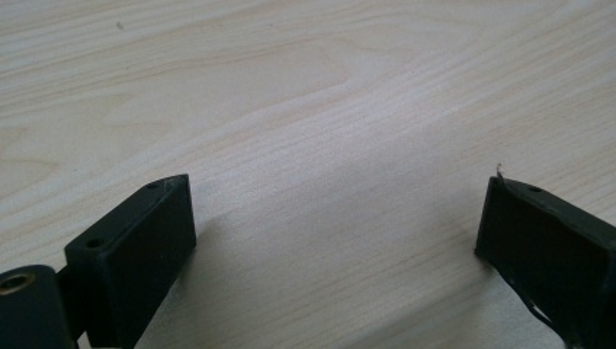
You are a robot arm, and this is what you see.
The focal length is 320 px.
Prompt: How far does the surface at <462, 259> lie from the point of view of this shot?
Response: 9.9 cm

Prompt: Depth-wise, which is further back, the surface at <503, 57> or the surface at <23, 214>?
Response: the surface at <503, 57>

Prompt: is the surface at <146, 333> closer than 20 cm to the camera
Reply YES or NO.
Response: YES

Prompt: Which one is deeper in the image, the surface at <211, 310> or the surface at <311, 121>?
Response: the surface at <311, 121>

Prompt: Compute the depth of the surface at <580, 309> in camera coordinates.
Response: 6.2 cm

